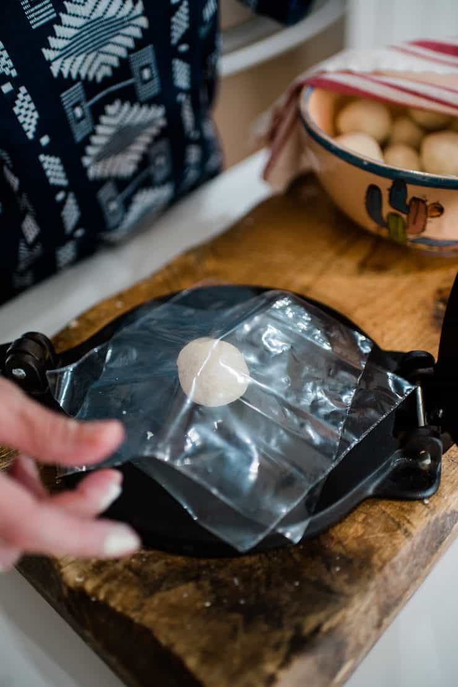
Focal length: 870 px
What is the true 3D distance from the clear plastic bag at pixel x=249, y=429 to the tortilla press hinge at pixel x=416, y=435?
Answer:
They're about 9.6 cm apart.
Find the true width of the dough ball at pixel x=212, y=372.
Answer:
Around 4.5 cm across.
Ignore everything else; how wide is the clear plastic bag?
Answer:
I'd estimate 19.9 cm.
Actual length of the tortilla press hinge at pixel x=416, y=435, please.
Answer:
Estimated 8.5 cm.
